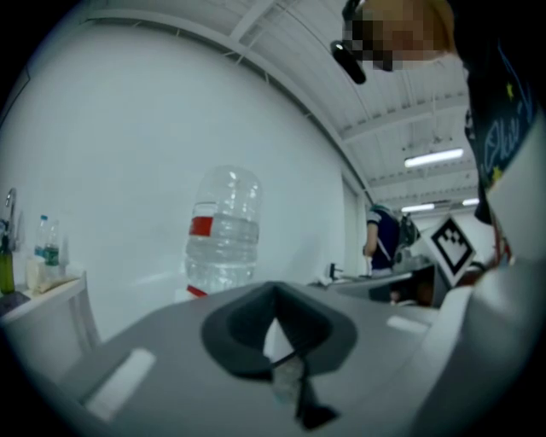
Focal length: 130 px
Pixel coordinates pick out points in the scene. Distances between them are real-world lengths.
### What's the length of the vector from pixel (222, 247) to pixel (275, 120)?
Approx. 1.279m

### What's the depth to pixel (312, 180)?
Approx. 1.332m

### Which is at less depth: the bottle located at (224, 230) or pixel (303, 208)?
The bottle located at (224, 230)

